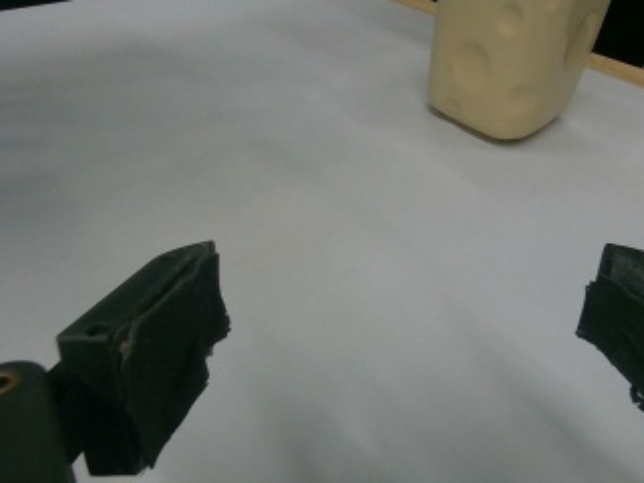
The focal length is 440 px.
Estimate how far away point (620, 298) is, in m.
0.082
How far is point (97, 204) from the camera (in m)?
0.238
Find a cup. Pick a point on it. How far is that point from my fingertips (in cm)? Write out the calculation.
Where the fingertips would meet: at (393, 274), depth: about 11.2 cm
Cup: at (508, 61), depth: about 25.2 cm
Ahead = object depth - fingertip depth = 25.2 - 11.2 = 14.0 cm
Right of the fingertips: about 7.8 cm
Down from the fingertips: about -11.3 cm
Straight-line distance = sqrt(ahead^2 + right^2 + down^2) = sqrt(14.0^2 + 7.8^2 + (-11.3)^2) = 19.6 cm
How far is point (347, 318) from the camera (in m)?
0.190
